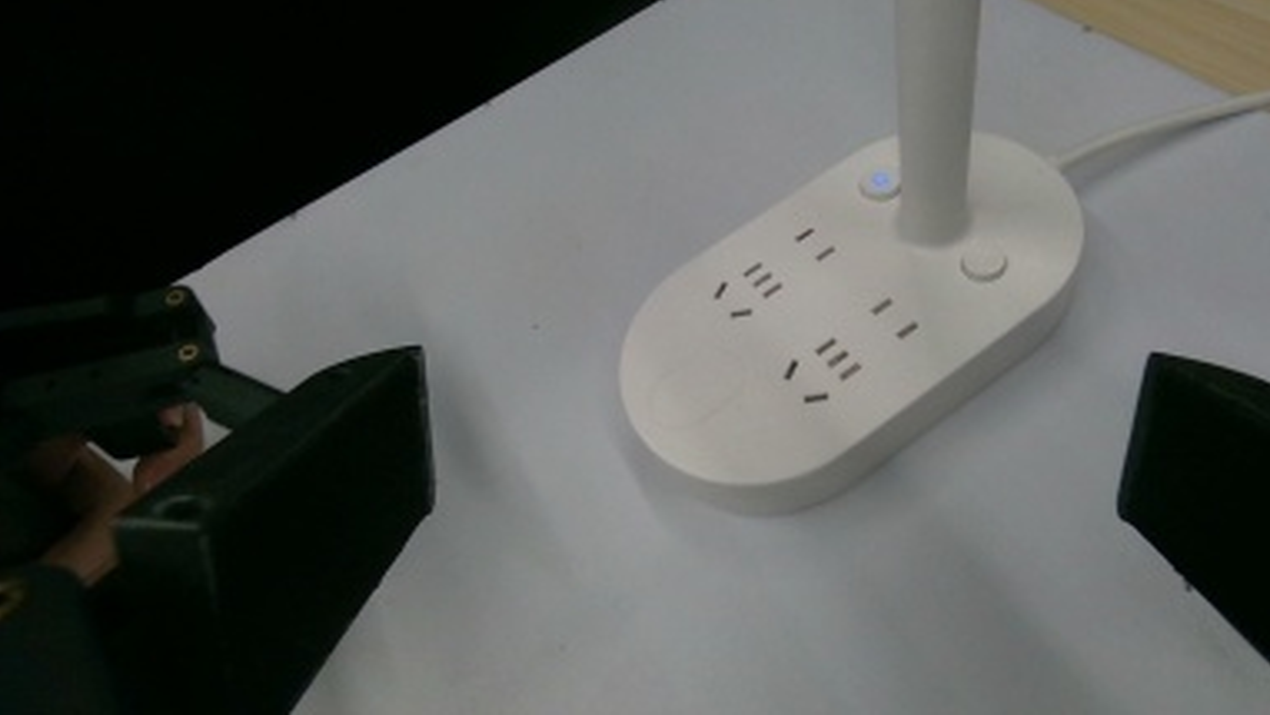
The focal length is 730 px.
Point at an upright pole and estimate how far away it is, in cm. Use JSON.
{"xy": [939, 68], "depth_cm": 19.7}
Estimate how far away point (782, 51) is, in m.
0.391
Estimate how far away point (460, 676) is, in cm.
24.5
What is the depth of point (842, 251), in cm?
26.7
